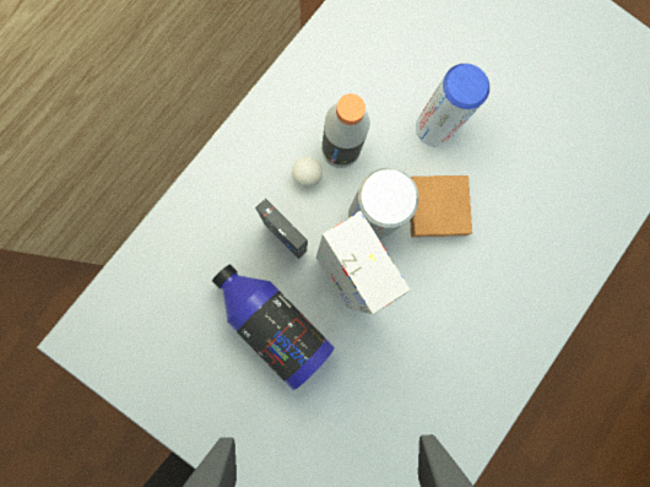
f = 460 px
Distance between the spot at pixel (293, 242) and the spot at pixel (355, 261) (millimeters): 121
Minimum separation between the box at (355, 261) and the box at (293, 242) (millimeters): 14
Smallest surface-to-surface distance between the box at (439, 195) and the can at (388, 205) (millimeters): 16
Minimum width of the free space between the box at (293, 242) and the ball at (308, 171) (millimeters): 51
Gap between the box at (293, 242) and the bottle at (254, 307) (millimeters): 45
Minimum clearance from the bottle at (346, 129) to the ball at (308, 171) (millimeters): 13
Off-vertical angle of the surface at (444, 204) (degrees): 90
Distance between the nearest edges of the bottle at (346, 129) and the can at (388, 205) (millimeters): 41
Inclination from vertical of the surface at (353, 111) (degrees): 89
